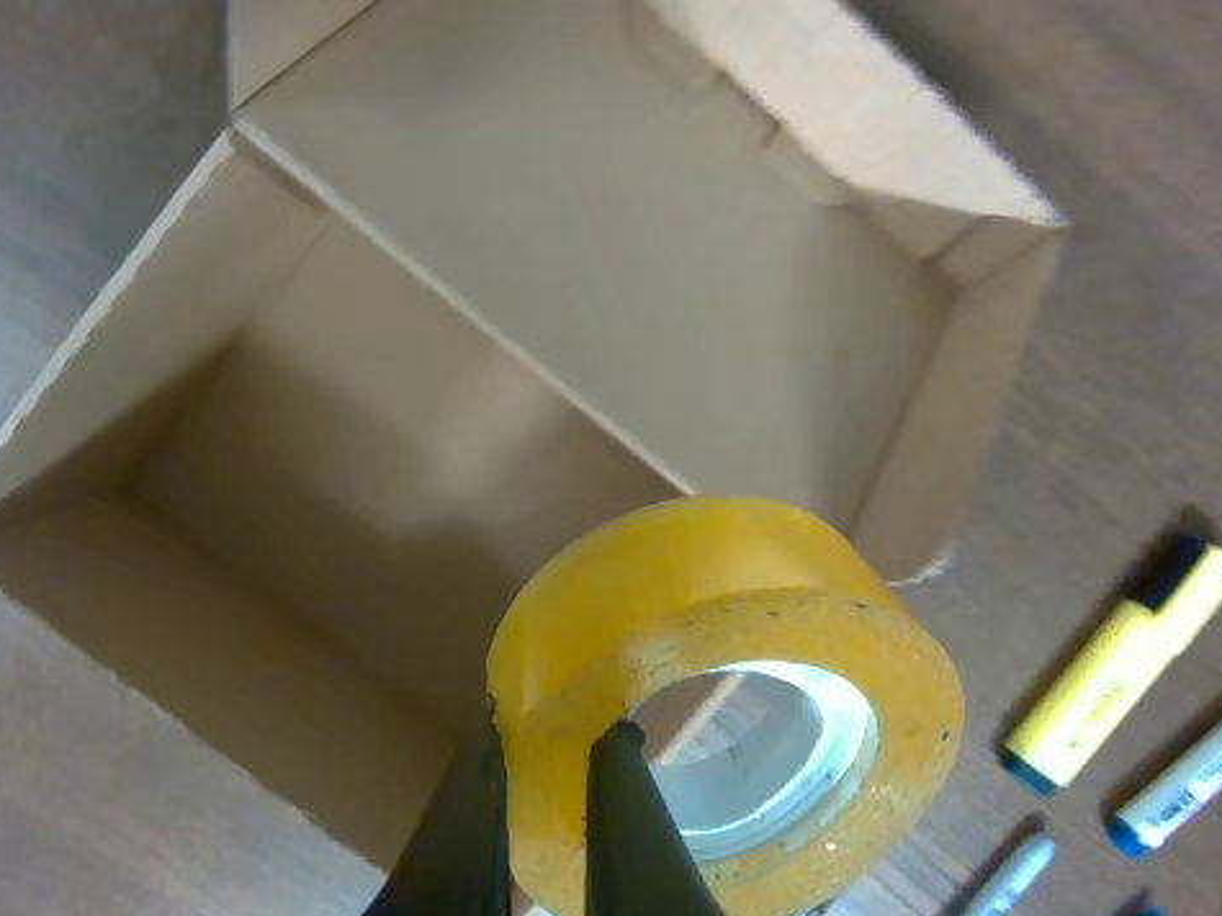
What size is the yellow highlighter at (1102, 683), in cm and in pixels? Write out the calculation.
Physical size ≈ 11.5 cm
Opposite edges: (1021, 778), (1219, 548)
Size in pixels = √((1219 − 1021)² + (778 − 548)²) = 303 px
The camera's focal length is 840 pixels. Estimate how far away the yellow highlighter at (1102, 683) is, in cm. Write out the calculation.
Distance from the camera = focal length × physical size ÷ size in pixels = 840 × 11.5 ÷ 303 = 31.9 cm
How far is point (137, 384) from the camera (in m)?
0.26
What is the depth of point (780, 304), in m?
0.25
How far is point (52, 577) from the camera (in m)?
0.24
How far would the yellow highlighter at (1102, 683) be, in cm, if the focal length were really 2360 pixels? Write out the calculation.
Distance from the camera = focal length × physical size ÷ size in pixels = 2360 × 11.5 ÷ 303 = 89.6 cm
